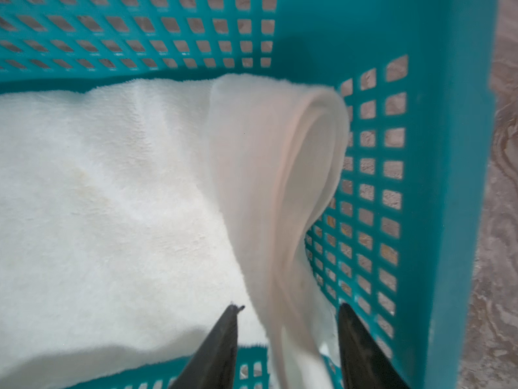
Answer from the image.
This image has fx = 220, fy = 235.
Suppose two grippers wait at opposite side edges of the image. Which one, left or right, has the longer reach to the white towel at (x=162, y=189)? right
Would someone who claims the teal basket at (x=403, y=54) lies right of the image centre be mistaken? no
